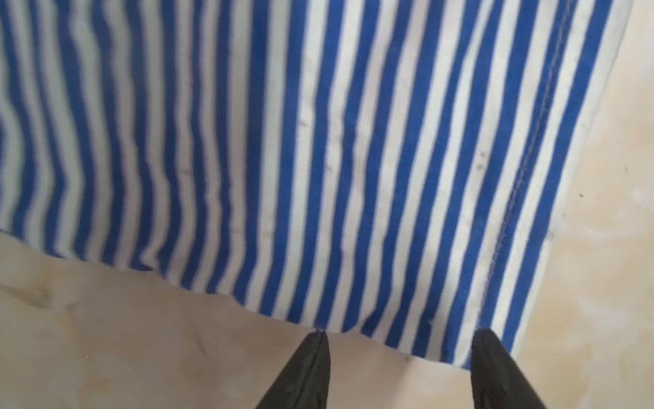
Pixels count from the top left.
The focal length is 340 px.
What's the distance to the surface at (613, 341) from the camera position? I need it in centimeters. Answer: The surface at (613, 341) sits 11.0 cm from the camera.
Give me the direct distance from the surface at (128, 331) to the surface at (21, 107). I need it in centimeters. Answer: The 3D distance between the surface at (128, 331) and the surface at (21, 107) comes to 8.1 cm.
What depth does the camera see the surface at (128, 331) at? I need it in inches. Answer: The camera sees the surface at (128, 331) at a depth of 6.1 in.
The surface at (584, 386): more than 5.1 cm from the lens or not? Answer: yep
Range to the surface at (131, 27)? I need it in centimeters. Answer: Seen from the camera, the surface at (131, 27) lies at a depth of 10.5 cm.
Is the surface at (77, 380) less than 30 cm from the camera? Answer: yep
